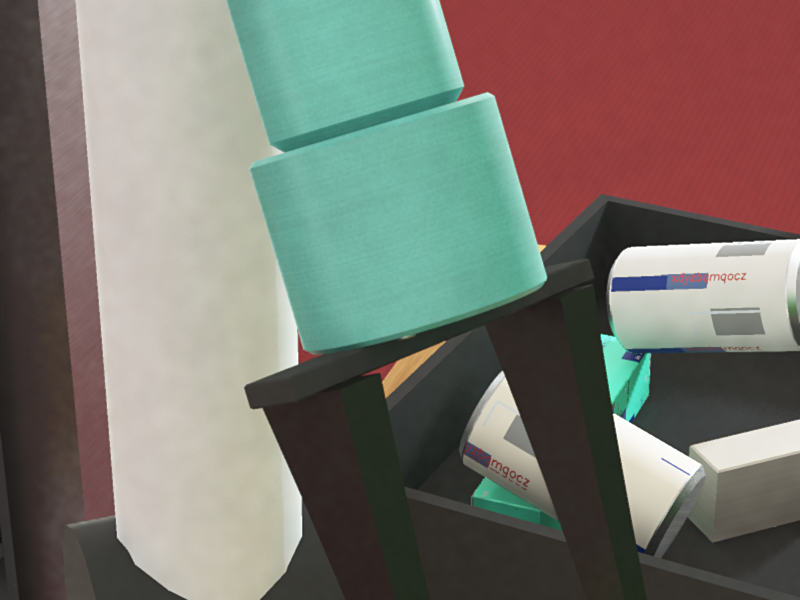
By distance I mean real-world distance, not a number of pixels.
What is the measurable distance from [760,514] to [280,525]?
40.6 centimetres

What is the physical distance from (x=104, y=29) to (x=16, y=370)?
1606 millimetres

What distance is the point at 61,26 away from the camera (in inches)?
84.45

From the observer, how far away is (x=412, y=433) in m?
1.202

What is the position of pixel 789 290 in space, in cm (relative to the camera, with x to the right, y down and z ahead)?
(22.6, -0.6, 120.0)

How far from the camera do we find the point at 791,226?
3690 mm

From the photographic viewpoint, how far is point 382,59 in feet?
1.569

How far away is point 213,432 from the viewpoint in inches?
32.41

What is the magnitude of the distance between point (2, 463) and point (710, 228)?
3.849 ft

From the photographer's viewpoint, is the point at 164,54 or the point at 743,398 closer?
the point at 164,54

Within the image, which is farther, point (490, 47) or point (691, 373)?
point (490, 47)

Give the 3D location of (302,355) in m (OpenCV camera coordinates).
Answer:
(-0.155, 0.088, 3.281)

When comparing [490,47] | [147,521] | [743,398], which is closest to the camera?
[147,521]

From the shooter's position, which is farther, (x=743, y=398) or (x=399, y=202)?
(x=743, y=398)

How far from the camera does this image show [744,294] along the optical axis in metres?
1.213

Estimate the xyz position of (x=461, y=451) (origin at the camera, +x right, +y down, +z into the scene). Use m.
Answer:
(0.034, 0.083, 1.132)

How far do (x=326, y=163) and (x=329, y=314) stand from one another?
3.6cm

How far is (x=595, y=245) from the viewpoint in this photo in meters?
1.412

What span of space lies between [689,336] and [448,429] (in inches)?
6.11

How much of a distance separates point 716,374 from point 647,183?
2.540 metres

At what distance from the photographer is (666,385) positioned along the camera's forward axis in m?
1.334

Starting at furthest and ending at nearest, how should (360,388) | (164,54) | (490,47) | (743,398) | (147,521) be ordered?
(490,47), (743,398), (147,521), (164,54), (360,388)

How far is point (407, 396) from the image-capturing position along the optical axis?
1185 mm
